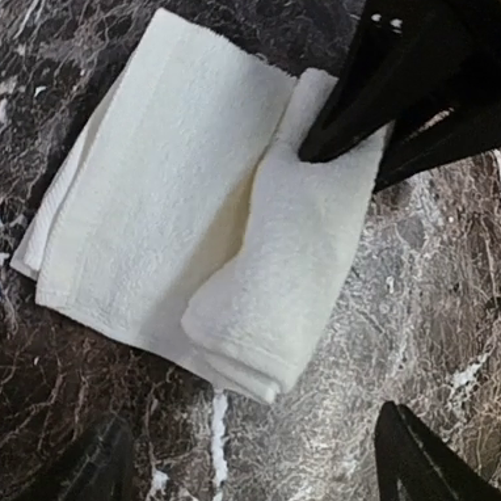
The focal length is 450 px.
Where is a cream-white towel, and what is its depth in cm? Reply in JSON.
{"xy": [152, 200], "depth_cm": 16.6}
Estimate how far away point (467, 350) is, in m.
0.198
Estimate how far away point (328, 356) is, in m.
0.182
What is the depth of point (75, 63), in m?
0.192
